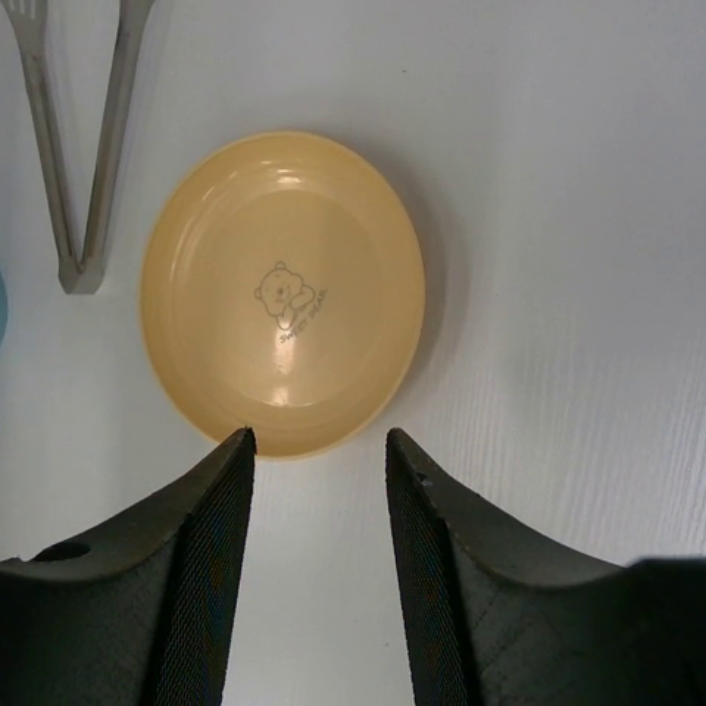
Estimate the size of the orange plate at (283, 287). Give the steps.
Physical size ≈ 19.6 cm
Edges: (283, 133), (283, 455)
Apparent size = 455 - 133 = 322 px
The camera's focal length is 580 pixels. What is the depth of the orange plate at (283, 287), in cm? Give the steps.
Depth = focal length · physical size / apparent size = 580 · 19.6 / 322 = 35.3 cm
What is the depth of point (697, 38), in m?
0.28
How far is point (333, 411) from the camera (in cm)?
35.3
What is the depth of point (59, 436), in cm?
46.4
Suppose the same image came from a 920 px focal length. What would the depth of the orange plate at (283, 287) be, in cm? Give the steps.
Depth = focal length · physical size / apparent size = 920 · 19.6 / 322 = 56.0 cm
